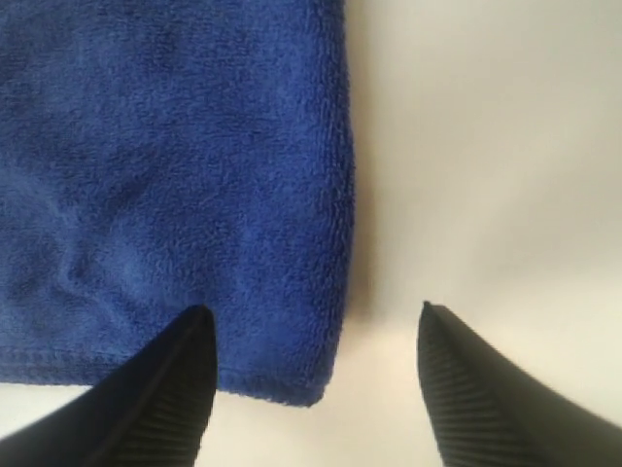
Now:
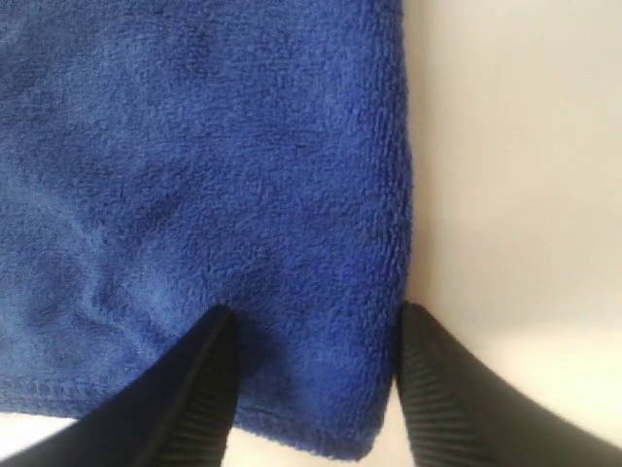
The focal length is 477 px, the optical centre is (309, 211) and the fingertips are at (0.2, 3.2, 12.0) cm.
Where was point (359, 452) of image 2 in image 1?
[310, 399]
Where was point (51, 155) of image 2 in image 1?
[30, 140]
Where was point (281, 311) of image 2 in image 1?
[240, 280]
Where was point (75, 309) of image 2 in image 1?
[52, 283]
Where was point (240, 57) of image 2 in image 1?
[202, 54]
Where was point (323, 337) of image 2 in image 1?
[278, 300]
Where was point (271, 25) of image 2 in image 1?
[230, 26]
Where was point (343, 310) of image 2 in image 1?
[295, 276]
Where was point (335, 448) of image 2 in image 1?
[289, 395]
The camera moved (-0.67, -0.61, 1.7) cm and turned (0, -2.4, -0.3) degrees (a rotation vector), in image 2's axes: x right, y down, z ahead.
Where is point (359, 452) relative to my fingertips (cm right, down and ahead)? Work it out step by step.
In image 1: (310, 399)
Lens distortion: small
Without the rotation = (310, 399) rotated by (0, 2.4, 0.3) degrees = (329, 399)
Disparity in y = 399 - 452 = -53 px
Pixels from centre = 399 - 211 = 188 px
Depth = (focal length * move down - pixels from centre * move ahead) / disparity = (477 * (-0.61) - 188 * 1.7) / (-53) = (-290.97 - 319.6) / (-53) = -610.57 / (-53) = 11.5 cm
Right of the camera = (x - centre x) * depth / focal length = (359 - 309) * 11.5 / 477 = 1.2 cm
Down from the camera = (y - centre y) * depth / focal length = (452 - 211) * 11.5 / 477 = 5.8 cm
Offset = (right, down, depth) - fingertips = (1.2, 5.8, 11.5) - (0.2, 3.2, 12.0) = (1.0, 2.6, -0.5) cm
Would the fingertips close on that exact spot? no
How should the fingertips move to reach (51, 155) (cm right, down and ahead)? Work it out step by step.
In image 1: (30, 140)
Lens distortion: small, but the parallax is too slight for a reliable depth
Depth ~ 12.9 cm
Right of the camera = (x - centre x) * depth / focal length = (51 - 309) * 12.9 / 477 = -7.0 cm
Down from the camera = (y - centre y) * depth / focal length = (155 - 211) * 12.9 / 477 = -1.5 cm
Offset = (right, down, depth) - fingertips = (-7.0, -1.5, 12.9) - (0.2, 3.2, 12.0) = (-7.2, -4.7, 0.9) cm
Would the fingertips close on that exact spot? no
